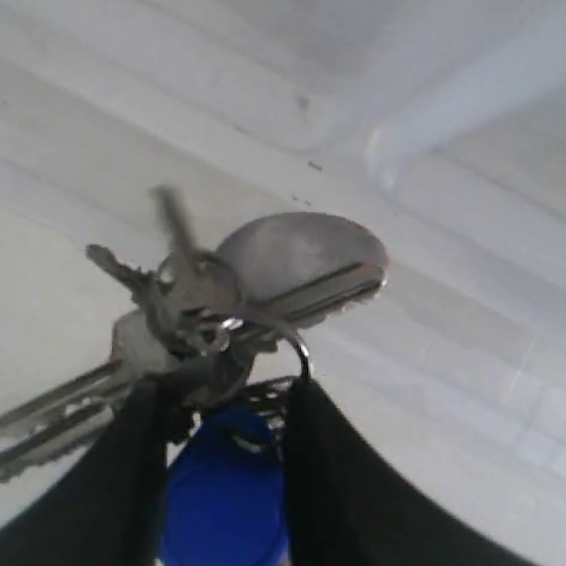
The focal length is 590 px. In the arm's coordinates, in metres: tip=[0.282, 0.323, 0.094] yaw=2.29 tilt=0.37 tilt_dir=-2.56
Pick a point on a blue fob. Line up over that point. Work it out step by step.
Blue fob: pixel (224, 507)
Spot straight below the gripper: (225, 420)
Offset right in the picture: about -0.001 m
Offset up in the picture: about -0.011 m
Picture right, in the arm's axes = (cos(yaw), sin(yaw)) = (cos(2.29), sin(2.29)) = (-0.659, 0.752)
Picture up, in the arm's axes = (-sin(yaw), cos(yaw)) = (-0.752, -0.659)
Move = offset right * picture right + offset up * picture up = -0.001 * (-0.659, 0.752) + (-0.011) * (-0.752, -0.659) = (0.009, 0.006) m
New position = tip + move = (0.282, 0.323) + (0.009, 0.006) = (0.291, 0.329) m
Length of the move = sqrt(0.009^2 + 0.006^2) = 0.011 m
Lined up before the move (within 0.02 m)? 0.011 < 0.02, so yes
